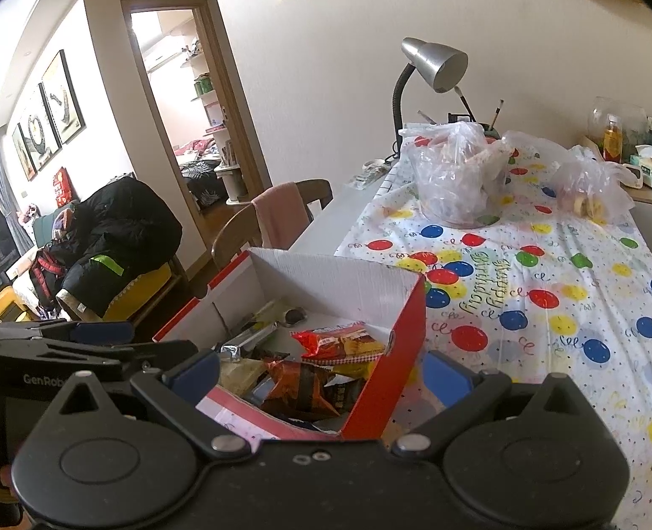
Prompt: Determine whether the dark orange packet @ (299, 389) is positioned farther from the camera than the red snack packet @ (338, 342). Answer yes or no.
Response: no

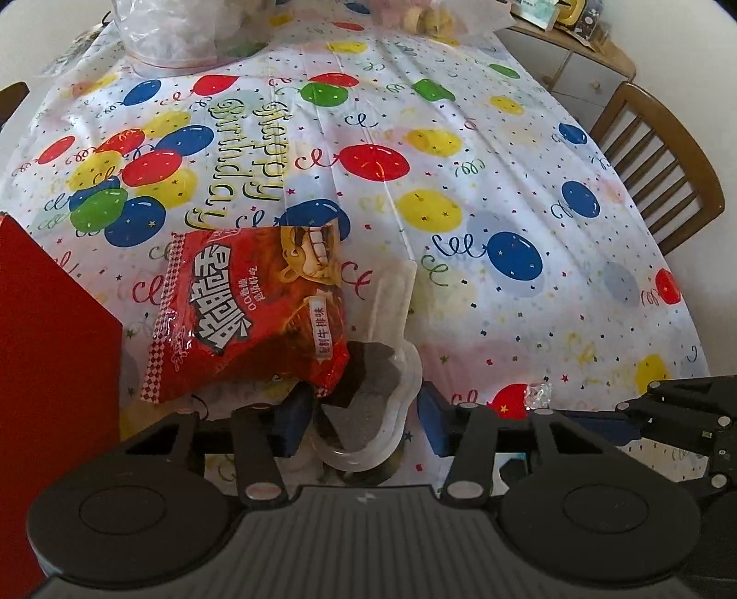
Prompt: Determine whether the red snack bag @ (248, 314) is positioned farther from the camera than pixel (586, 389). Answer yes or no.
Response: no

